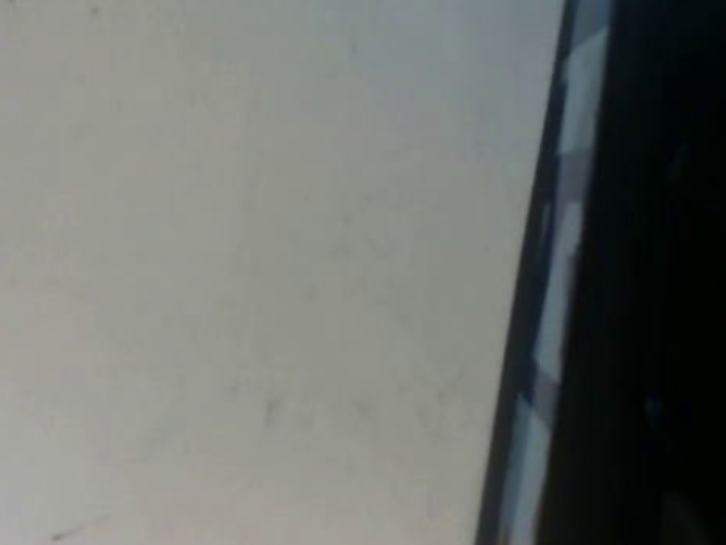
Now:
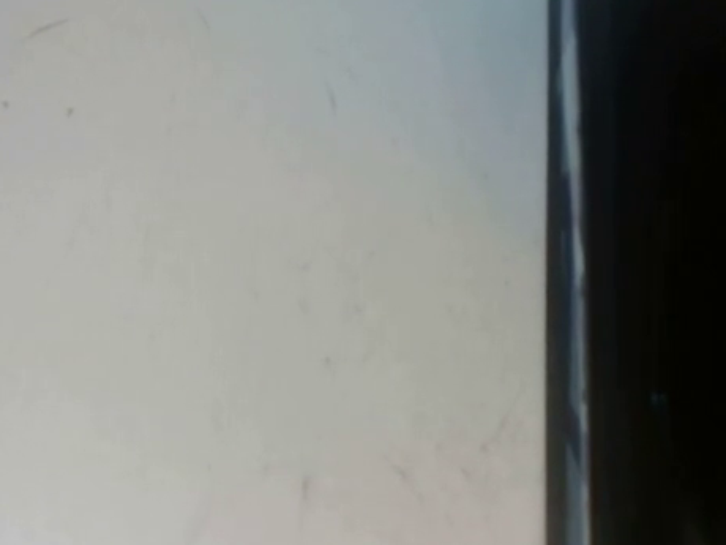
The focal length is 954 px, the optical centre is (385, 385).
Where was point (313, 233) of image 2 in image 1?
[315, 172]
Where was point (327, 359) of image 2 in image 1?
[310, 293]
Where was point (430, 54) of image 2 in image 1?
[450, 24]
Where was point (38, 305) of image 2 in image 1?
[33, 198]
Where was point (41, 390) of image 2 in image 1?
[23, 282]
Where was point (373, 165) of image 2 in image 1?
[381, 117]
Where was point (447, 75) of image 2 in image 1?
[463, 46]
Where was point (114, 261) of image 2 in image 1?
[116, 167]
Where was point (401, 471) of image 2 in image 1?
[363, 408]
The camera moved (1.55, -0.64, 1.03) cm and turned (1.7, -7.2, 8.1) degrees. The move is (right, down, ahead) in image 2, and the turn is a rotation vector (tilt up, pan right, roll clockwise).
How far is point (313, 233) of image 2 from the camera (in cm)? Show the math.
Match in image 1: (315, 172)
Lens distortion: small
Corrected for the turn = (315, 172) rotated by (-1.7, 7.2, -8.1) degrees = (408, 206)
Shift in x = 408 - 313 = 95 px
Pixels from centre = 408 - 385 = 23 px
Depth = (focal length * move right - pixels from centre * move ahead) / shift = (954 * 1.55 - 23 * 1.03) / 95 = (1478.7 - 23.69) / 95 = 1455.01 / 95 = 15.3 cm
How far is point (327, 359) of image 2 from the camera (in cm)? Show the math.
Match in image 1: (310, 293)
Lens distortion: small
Corrected for the turn = (310, 293) rotated by (-1.7, 7.2, -8.1) degrees = (420, 325)
Shift in x = 420 - 327 = 93 px
Pixels from centre = 420 - 385 = 35 px
Depth = (focal length * move right - pixels from centre * move ahead) / shift = (954 * 1.55 - 35 * 1.03) / 93 = (1478.7 - 36.05) / 93 = 1442.65 / 93 = 15.5 cm
